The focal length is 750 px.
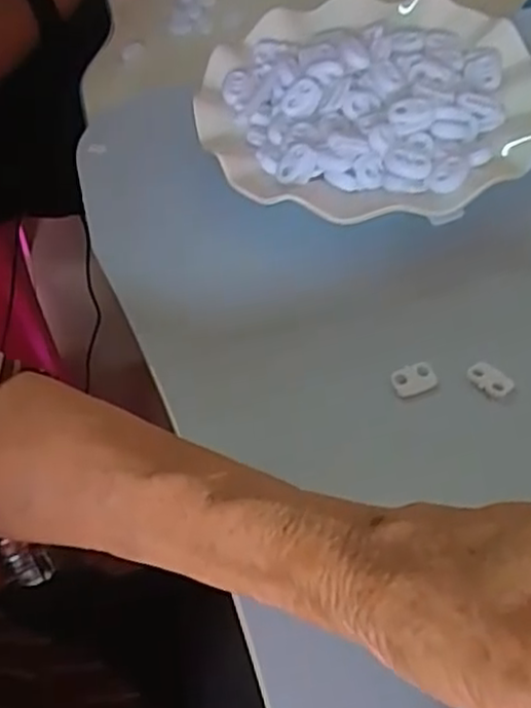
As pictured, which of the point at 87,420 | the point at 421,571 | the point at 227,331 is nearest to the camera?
the point at 421,571

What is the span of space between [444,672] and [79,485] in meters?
0.14

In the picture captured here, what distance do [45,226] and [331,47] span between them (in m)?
1.13

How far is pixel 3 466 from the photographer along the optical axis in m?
0.27

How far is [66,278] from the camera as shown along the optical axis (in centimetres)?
145.4

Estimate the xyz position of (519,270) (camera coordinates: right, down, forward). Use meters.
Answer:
(0.114, -0.038, 0.349)

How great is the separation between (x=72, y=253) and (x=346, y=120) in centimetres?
114.6

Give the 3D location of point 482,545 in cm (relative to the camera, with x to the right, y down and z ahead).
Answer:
(5.3, 4.7, 18.8)

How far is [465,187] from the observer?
35.3 centimetres

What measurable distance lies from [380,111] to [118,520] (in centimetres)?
24.4

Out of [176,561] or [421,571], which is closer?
[421,571]

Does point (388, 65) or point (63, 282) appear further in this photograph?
point (63, 282)

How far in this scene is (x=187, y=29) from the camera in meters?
0.65

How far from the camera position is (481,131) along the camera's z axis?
1.270 feet

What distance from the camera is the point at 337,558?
205 mm

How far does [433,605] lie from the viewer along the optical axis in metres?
0.18

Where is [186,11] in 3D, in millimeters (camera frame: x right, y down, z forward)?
(-69, -296, 653)

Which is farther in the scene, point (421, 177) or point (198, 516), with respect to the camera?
point (421, 177)

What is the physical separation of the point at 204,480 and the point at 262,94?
0.25 meters

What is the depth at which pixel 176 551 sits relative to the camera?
24.7 centimetres

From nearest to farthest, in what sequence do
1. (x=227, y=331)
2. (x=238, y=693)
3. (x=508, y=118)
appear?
1. (x=227, y=331)
2. (x=508, y=118)
3. (x=238, y=693)

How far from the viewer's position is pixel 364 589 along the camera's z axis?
0.644 feet
